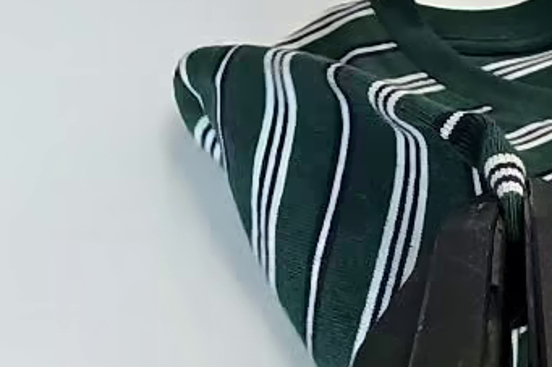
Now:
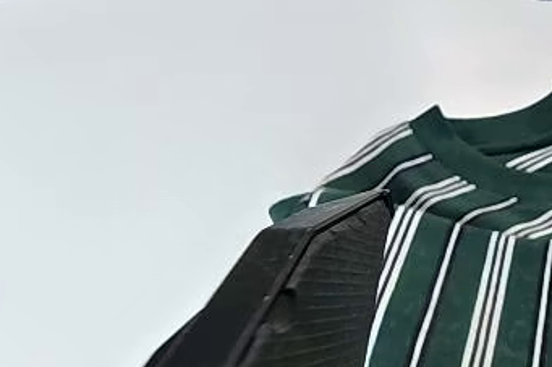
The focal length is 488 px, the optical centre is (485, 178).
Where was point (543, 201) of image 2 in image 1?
[520, 114]
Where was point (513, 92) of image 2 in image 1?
out of view
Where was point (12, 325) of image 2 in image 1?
out of view
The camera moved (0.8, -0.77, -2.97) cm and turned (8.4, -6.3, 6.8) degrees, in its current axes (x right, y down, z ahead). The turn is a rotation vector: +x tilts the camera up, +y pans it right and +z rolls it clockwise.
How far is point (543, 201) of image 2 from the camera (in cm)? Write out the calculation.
Same point in image 1: (520, 114)
Lens distortion: small
Without the rotation = (520, 114) rotated by (-8.4, 6.3, -6.8) degrees = (570, 179)
Shift in x = 570 - 543 = 27 px
Pixels from centre = 570 - 485 = 85 px
Depth = (focal length · move right - pixels from centre · move ahead) / shift = (488 · 0.8 - 85 · (-2.97)) / 27 = (390.4 - (-252.45)) / 27 = 642.85 / 27 = 23.8 cm
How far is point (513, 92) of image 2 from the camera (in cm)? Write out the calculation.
Same point in image 1: out of view, so can't triangulate
Depth by eye ≈ 30.6 cm
